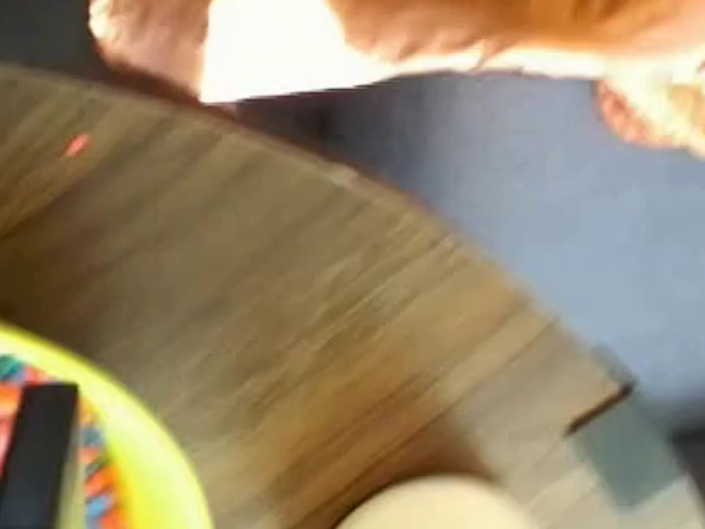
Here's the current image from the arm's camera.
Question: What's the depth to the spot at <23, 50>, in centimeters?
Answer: Looks like 31.4 centimeters.

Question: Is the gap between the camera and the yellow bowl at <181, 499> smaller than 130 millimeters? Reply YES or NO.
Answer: NO

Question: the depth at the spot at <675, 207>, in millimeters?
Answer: That's 896 millimeters.

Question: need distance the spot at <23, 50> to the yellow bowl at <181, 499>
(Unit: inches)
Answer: Roughly 4.8 inches.

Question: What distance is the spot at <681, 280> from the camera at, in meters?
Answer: I'd say 0.935 meters.

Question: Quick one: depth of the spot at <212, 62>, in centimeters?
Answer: About 71.8 centimeters from the camera.

